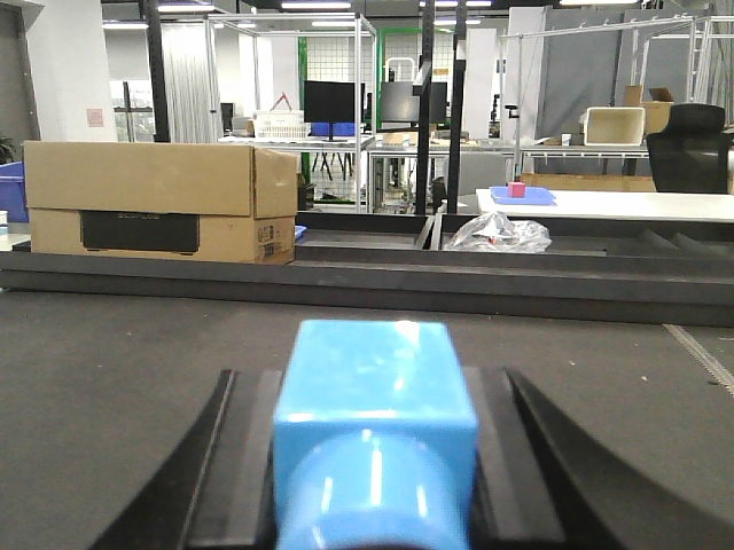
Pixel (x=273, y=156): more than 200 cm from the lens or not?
no

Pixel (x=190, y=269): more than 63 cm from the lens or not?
yes

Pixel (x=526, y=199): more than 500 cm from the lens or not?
no

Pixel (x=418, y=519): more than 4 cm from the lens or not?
yes

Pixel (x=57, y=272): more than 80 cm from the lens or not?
yes

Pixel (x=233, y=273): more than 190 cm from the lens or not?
no

